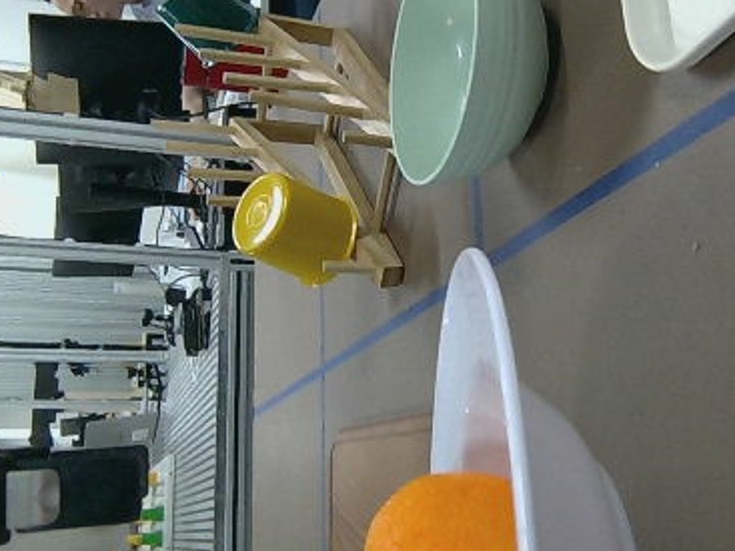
- Compute the depth of the surface at (403, 449) in camera coordinates. A rough figure will do.
- 63 centimeters
- Report the depth value at the surface at (629, 59). A rough figure will do.
- 40 centimeters
- please estimate depth for the surface at (587, 139)
A rough figure will do.
- 43 centimeters
- Does the surface at (535, 321) or the surface at (701, 177) sit farther from the camera?
- The surface at (535, 321)
- The surface at (691, 159) is how far from the camera? A rough figure will do.
- 35 centimeters
- Distance of the surface at (525, 103) from camera < 20 centimeters? Reply YES or NO.
- NO
